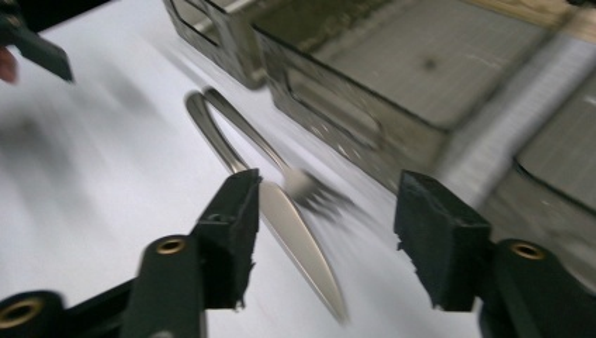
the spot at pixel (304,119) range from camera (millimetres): 236
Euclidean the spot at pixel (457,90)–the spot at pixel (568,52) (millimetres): 107
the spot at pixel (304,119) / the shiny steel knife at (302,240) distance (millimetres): 93
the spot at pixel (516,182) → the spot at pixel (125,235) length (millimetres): 236
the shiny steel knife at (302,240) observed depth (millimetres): 197
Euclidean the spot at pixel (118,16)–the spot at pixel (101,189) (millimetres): 279
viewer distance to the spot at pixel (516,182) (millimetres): 128
